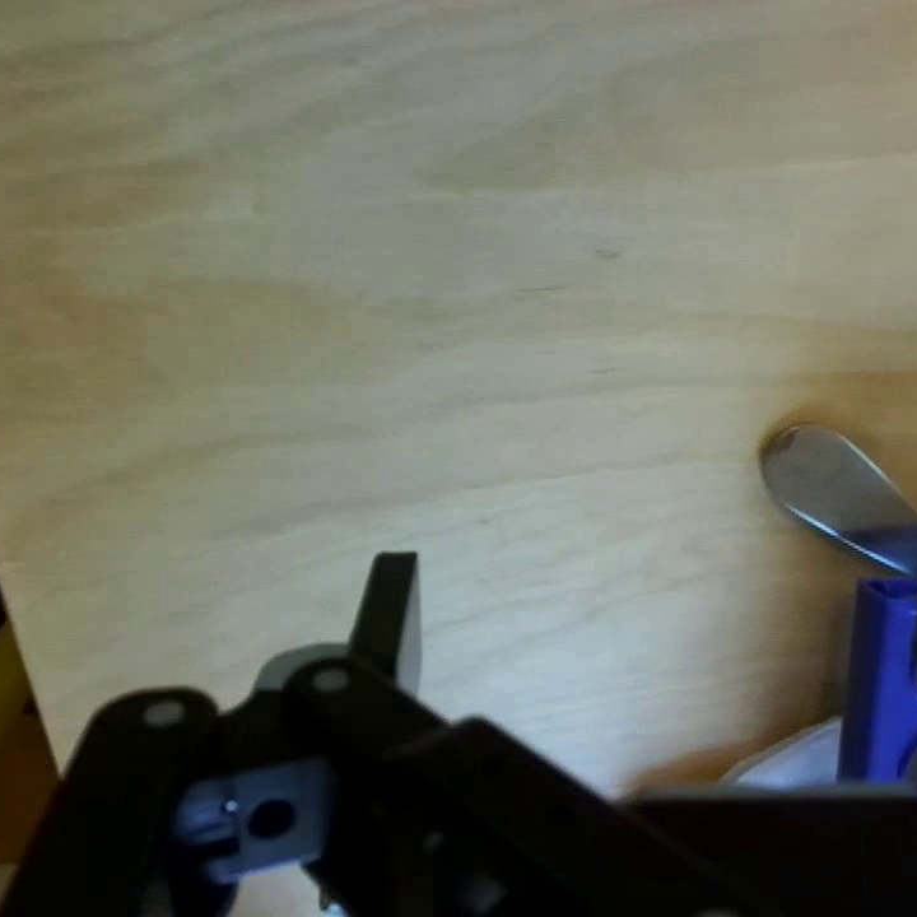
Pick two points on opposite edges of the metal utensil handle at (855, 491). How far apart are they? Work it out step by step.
Physical span: about 2.5 cm
Edge pixels: (822, 535), (876, 464)
Apparent span = sqrt((876 - 822)^2 + (535 - 464)^2) = 89 px
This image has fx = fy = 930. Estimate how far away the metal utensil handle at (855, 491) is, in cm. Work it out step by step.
Distance from the camera = focal length * physical span / apparent span = 930 * 2.5 / 89 = 26.1 cm
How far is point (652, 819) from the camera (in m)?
0.087
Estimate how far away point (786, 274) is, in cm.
24.6
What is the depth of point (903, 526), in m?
0.270
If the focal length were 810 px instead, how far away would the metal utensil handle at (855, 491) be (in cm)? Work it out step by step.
Distance from the camera = focal length * physical span / apparent span = 810 * 2.5 / 89 = 22.8 cm
